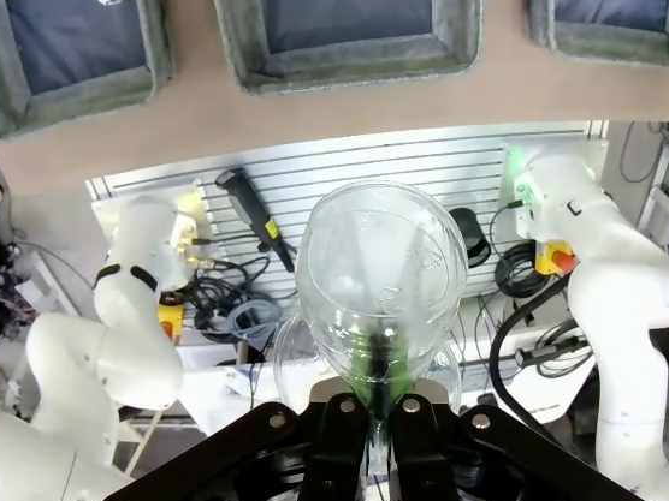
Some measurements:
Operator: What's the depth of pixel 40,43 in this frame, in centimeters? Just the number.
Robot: 45.5
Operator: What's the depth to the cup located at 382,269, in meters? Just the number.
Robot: 0.123
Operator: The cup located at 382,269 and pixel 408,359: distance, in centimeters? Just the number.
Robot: 2.6
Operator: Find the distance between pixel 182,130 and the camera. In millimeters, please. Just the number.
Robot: 573
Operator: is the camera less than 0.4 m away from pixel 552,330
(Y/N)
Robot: N
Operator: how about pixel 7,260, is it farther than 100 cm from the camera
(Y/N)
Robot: Y
